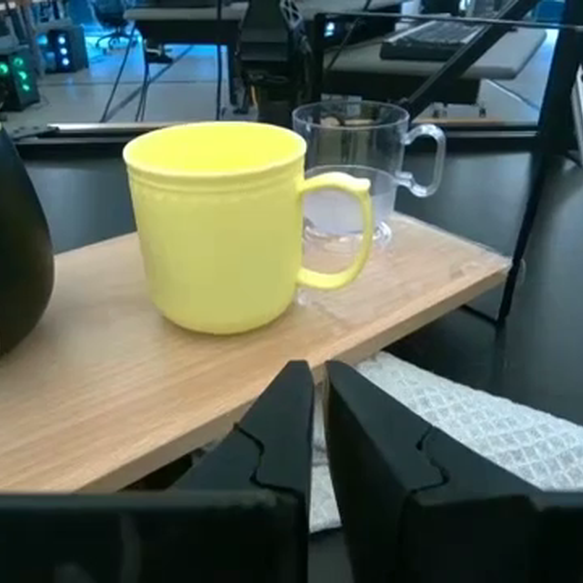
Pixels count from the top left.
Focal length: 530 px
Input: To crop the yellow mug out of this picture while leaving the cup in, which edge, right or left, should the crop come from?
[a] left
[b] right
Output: a
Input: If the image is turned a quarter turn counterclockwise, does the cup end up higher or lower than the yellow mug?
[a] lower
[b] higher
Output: b
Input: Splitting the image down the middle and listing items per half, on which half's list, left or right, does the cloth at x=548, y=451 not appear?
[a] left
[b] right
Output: a
